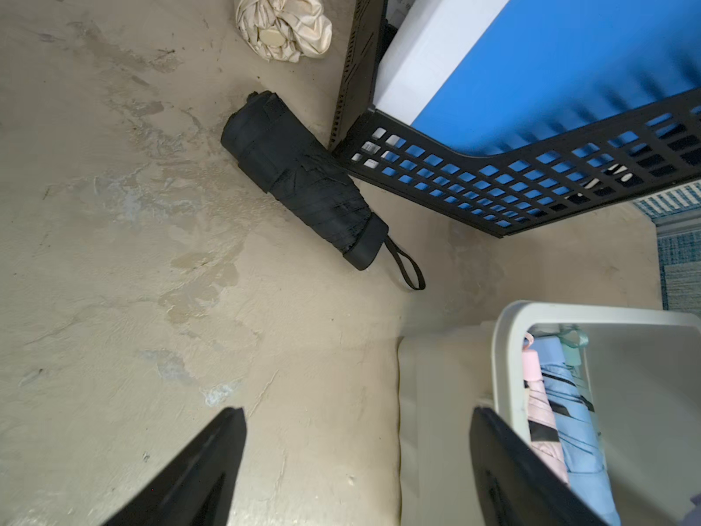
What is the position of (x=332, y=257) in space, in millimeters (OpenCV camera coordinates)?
(-17, -5, 279)

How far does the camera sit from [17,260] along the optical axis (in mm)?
191

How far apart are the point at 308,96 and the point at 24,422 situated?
31.1 cm

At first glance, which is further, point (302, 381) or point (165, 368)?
point (302, 381)

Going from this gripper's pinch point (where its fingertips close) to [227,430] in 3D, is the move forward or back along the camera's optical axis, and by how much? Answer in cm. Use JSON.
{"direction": "back", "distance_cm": 1.8}

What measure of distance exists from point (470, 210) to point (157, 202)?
0.302m

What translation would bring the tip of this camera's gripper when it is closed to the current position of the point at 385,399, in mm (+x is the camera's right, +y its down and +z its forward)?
(30, 73, 185)

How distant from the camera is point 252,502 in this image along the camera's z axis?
223mm

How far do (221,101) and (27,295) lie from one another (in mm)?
188

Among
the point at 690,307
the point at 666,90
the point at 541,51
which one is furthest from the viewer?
the point at 690,307

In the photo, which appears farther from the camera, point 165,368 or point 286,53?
point 286,53

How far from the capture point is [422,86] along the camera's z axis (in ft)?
0.691

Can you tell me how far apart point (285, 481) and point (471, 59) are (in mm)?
320

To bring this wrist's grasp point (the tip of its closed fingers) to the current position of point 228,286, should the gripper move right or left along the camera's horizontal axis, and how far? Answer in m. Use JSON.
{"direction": "left", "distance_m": 0.100}

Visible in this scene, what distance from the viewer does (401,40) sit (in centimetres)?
20.6

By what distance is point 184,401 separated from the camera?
216mm

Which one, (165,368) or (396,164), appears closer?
(165,368)

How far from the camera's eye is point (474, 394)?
18.0 centimetres

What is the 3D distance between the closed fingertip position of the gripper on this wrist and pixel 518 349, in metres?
0.107

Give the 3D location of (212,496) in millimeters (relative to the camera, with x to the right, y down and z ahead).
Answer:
(-33, 53, 74)

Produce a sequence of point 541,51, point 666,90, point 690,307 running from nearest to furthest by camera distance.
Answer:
point 541,51
point 666,90
point 690,307

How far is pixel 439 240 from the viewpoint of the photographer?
1.116 feet

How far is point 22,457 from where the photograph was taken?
179mm

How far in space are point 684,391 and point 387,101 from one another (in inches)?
15.00

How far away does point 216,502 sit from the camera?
78 mm

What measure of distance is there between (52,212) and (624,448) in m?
0.560

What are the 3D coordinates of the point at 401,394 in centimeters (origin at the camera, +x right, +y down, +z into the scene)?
(4.8, 11.6, 28.0)
